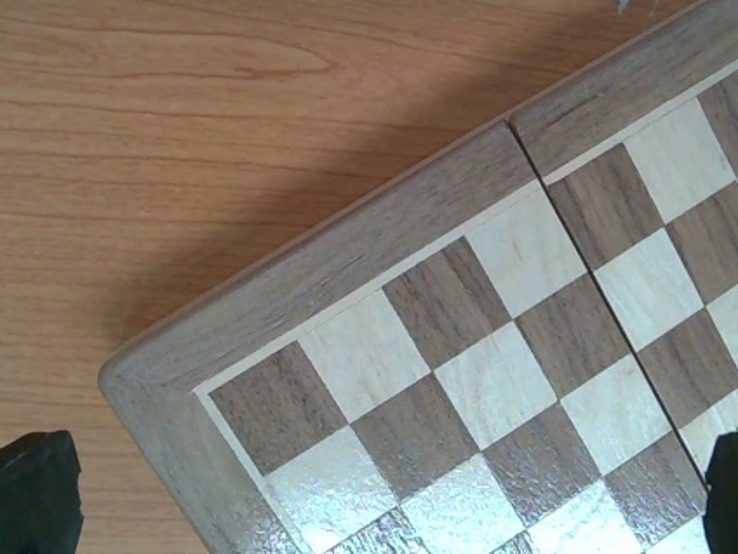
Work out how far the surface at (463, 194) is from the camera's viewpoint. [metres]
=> 0.204
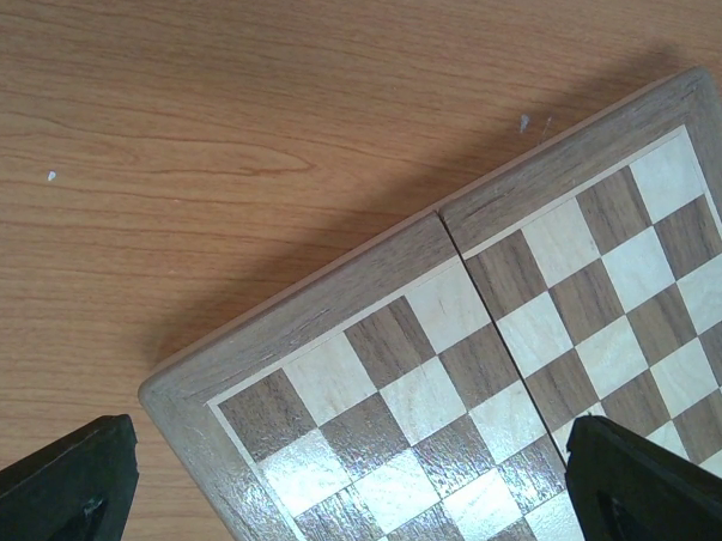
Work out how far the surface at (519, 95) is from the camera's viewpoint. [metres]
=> 0.225
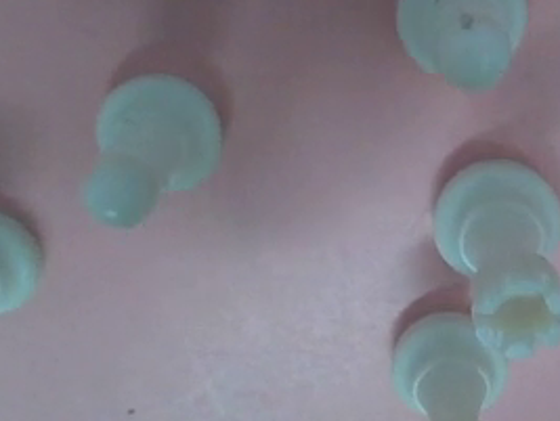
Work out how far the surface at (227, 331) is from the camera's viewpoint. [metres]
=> 0.129
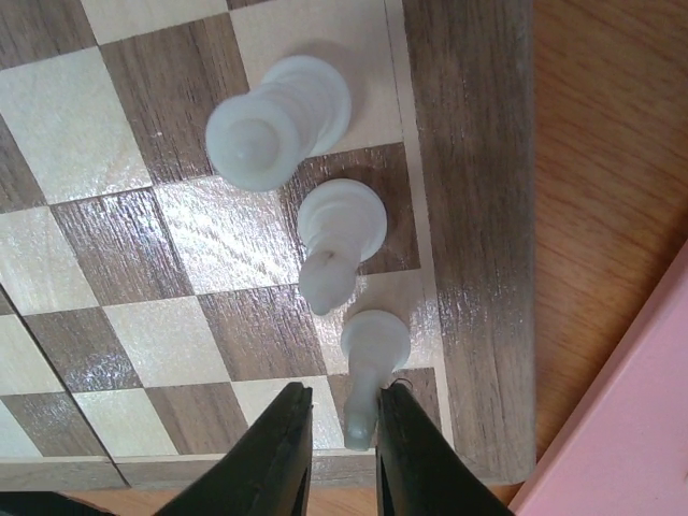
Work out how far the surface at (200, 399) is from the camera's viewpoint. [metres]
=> 0.131
